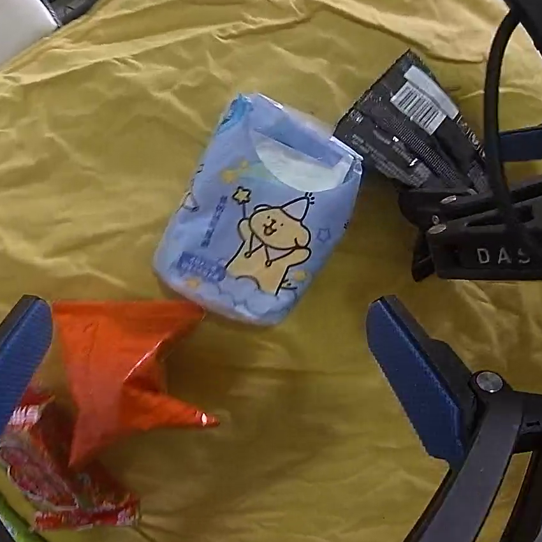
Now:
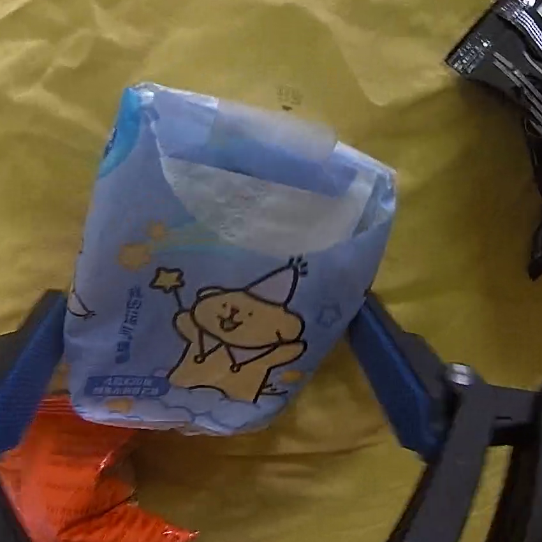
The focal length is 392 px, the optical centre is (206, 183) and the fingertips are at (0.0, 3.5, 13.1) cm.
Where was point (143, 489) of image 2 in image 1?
[172, 387]
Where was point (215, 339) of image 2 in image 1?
[259, 240]
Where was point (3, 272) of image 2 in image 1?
[115, 203]
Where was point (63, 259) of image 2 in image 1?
[160, 198]
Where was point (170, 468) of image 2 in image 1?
[194, 370]
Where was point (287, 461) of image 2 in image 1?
[276, 374]
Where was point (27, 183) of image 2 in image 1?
[147, 147]
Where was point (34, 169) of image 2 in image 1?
[154, 140]
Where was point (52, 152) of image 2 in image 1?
[167, 133]
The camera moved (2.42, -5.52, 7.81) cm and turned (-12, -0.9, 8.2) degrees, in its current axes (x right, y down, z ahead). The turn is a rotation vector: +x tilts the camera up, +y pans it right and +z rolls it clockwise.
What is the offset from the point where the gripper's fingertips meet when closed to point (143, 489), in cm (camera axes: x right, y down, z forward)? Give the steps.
Same point in image 1: (172, 387)
Lens distortion: too large to triangulate
Depth by eye ≈ 12.8 cm
Right of the camera ≈ -2.7 cm
Down from the camera ≈ 13.1 cm
From the fingertips = (right, down, depth) - fingertips = (-2.7, 13.1, 12.8) - (0.0, 3.5, 13.1) = (-2.7, 9.6, -0.3) cm
Would the fingertips close on that exact spot? no
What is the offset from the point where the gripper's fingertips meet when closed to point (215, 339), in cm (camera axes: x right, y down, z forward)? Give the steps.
Same point in image 1: (259, 240)
Lens distortion: small
With the camera's turn undone = (259, 240) rotated by (12, 0.9, -8.2) degrees = (267, 149)
Parallax in y = 149 - 339 = -190 px
Pixels from centre = 149 - 183 = -34 px
Depth = (focal length × move down - pixels from centre × move ahead) / parallax = (392 × (-5.52) - (-34) × 7.81) / (-190) = (-2163.84 - (-265.54)) / (-190) = -1898.3 / (-190) = 10.0 cm
Right of the camera ≈ 0.2 cm
Down from the camera ≈ 4.2 cm
From the fingertips = (right, down, depth) - fingertips = (0.2, 4.2, 10.0) - (0.0, 3.5, 13.1) = (0.2, 0.7, -3.1) cm
Would the fingertips close on that exact spot? maybe
